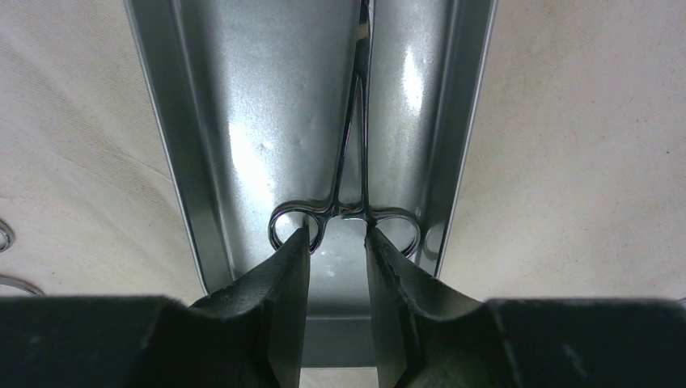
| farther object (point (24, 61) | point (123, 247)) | Point (123, 247). |
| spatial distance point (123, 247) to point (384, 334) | 13 cm. |
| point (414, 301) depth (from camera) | 7 cm. |
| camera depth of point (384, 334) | 9 cm. |
